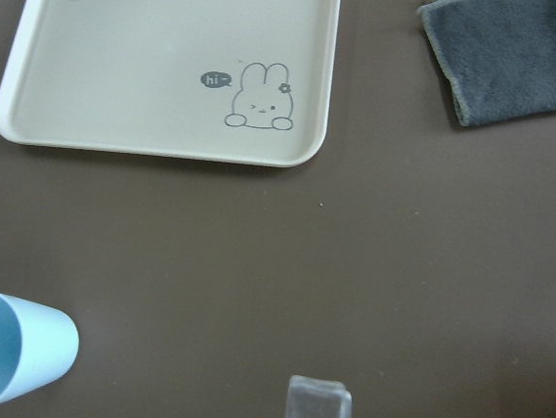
### Camera-wise, the surface at (530,369) or the surface at (531,9), which is closer?
The surface at (530,369)

### is the camera less than 18 inches away from the surface at (23,301)
Return a boolean.
True

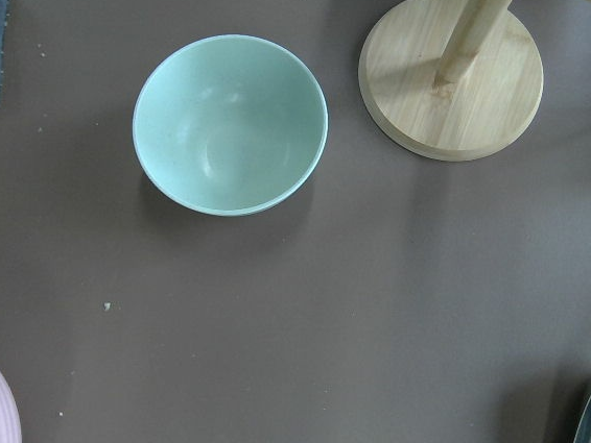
### Camera-wise, the surface at (100,3) or the surface at (440,321), which is closer?
The surface at (440,321)

### is the camera less than 6.4 inches away from the surface at (202,188)
Return a boolean.
False

